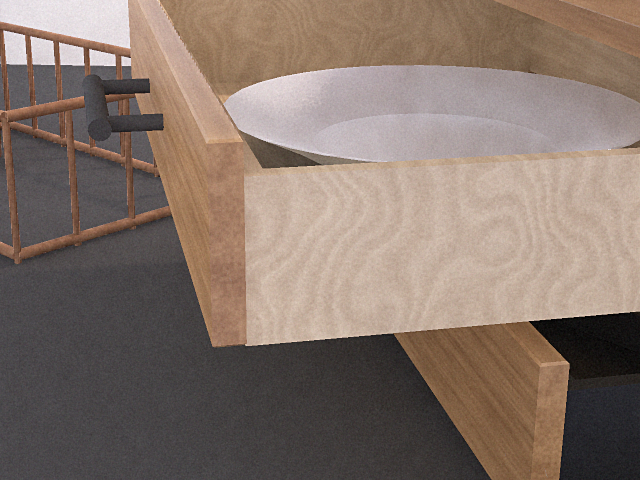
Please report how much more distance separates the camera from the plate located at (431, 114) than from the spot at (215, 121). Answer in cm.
30.0 centimetres

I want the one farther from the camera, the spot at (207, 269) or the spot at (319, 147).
the spot at (319, 147)

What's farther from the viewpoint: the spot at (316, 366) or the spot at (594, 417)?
the spot at (316, 366)

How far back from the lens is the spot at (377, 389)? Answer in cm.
59.6 centimetres

